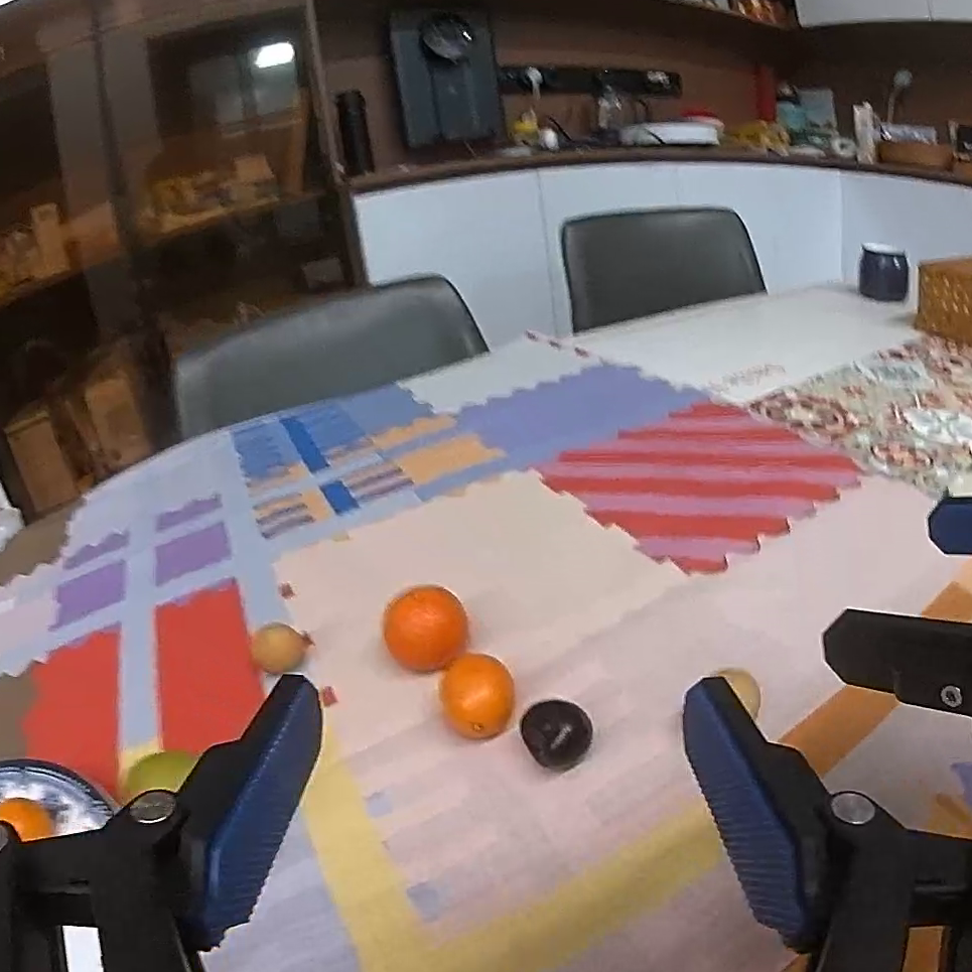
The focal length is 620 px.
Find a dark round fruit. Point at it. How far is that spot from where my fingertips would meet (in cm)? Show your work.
Where the fingertips would meet: pixel (500, 686), depth ≈ 13.1 cm
Dark round fruit: pixel (556, 728), depth ≈ 21.7 cm
Forward = object depth − fingertip depth = 21.7 − 13.1 = 8.6 cm
Right of the fingertips ≈ 2.0 cm
Down from the fingertips ≈ 4.0 cm
Distance = √(forward² + right² + down²) = √(8.6² + 2.0² + 4.0²) = 9.7 cm
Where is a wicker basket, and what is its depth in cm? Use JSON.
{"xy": [970, 301], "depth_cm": 57.3}
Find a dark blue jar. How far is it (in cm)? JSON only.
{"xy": [886, 274], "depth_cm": 77.4}
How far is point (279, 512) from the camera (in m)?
0.441
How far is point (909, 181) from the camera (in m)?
1.321
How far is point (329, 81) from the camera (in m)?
1.168
